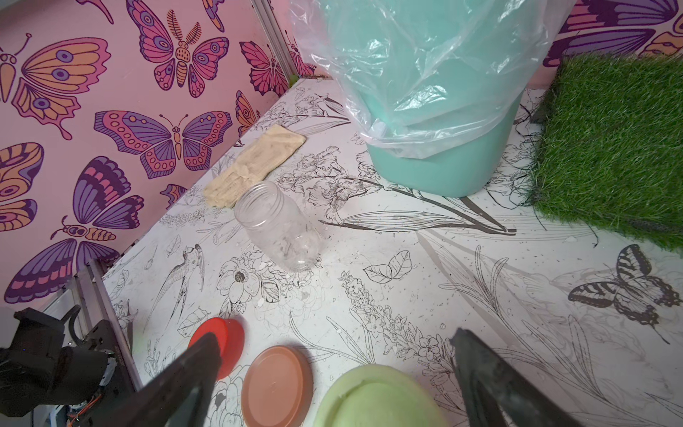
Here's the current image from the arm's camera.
**Determine the axial distance between the fingertips and the smooth brown lid located at <278, 380>. In metres, please.**
About 0.102 meters, forward only.

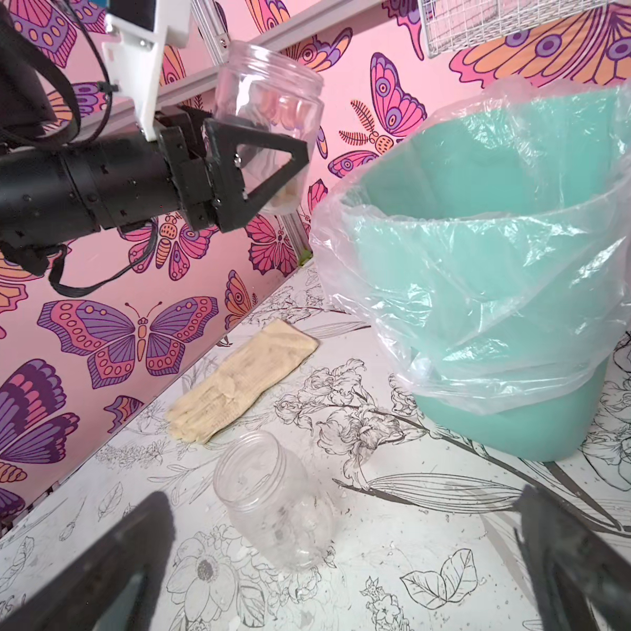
**Determine the axial distance between the fingertips and the jar located at <281, 511>. In metres, please.**
About 0.133 meters, forward only.

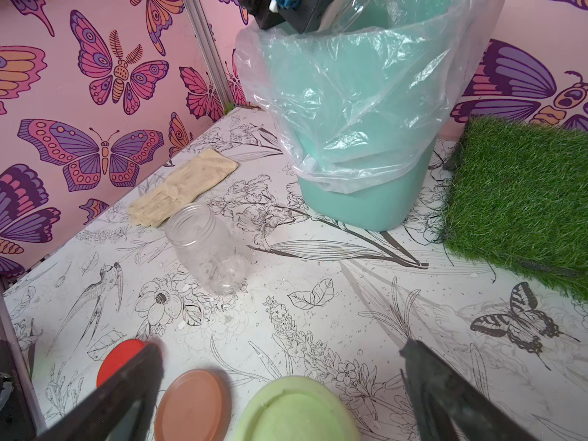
**Determine the axial distance between the fingertips and the teal bin located at <377, 207>. In metres, please.**
About 0.249 meters, forward only.

